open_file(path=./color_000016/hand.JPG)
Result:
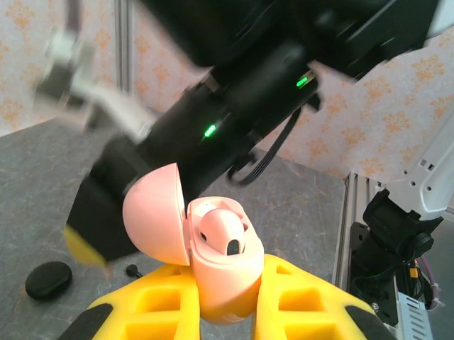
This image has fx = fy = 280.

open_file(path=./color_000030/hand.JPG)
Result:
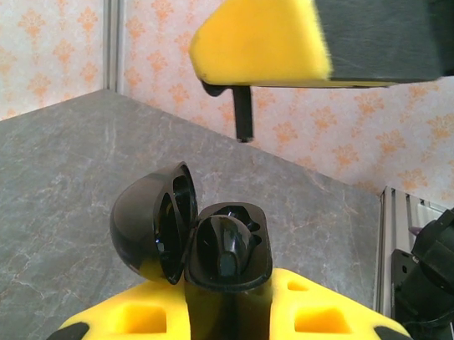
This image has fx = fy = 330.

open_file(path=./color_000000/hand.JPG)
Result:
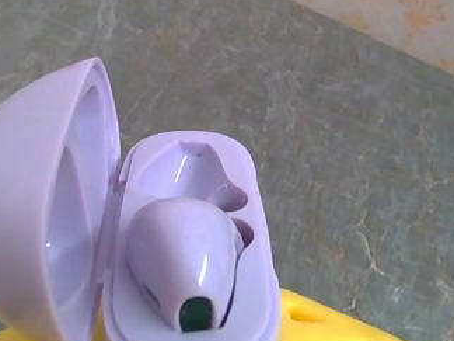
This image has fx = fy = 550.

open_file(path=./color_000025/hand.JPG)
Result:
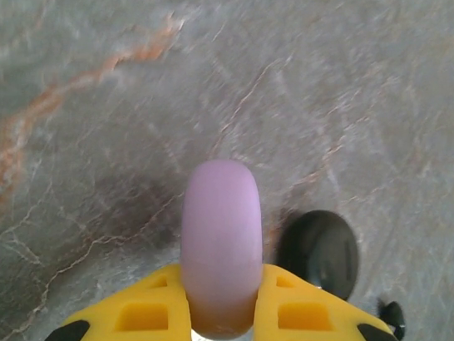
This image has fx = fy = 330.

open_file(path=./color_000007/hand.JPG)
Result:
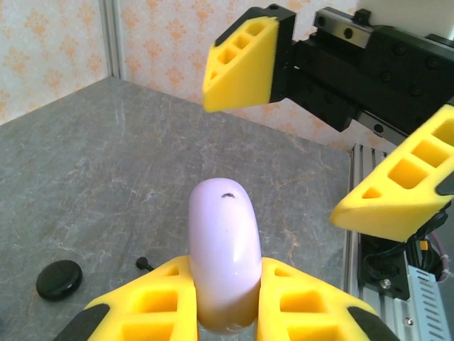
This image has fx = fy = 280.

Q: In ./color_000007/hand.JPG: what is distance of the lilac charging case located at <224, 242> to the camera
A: 7.1 cm
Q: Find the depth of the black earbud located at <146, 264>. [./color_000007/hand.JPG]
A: 37.3 cm
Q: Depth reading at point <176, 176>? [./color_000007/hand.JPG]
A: 52.6 cm
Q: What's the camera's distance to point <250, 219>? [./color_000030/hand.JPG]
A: 9.8 cm
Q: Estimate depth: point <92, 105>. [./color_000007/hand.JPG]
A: 67.8 cm
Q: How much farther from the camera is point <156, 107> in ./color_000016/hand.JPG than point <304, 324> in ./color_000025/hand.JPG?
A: 82.0 cm
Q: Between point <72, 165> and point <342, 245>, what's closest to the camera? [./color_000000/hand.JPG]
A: point <72, 165>
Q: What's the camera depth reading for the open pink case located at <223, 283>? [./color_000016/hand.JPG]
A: 7.0 cm
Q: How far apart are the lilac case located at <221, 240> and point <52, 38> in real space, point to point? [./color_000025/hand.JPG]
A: 8.3 cm
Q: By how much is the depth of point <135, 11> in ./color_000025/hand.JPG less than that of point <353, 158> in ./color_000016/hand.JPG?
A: 59.7 cm
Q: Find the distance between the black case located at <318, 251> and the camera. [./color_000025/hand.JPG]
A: 15.1 cm
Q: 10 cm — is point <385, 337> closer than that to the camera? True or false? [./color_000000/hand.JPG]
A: true
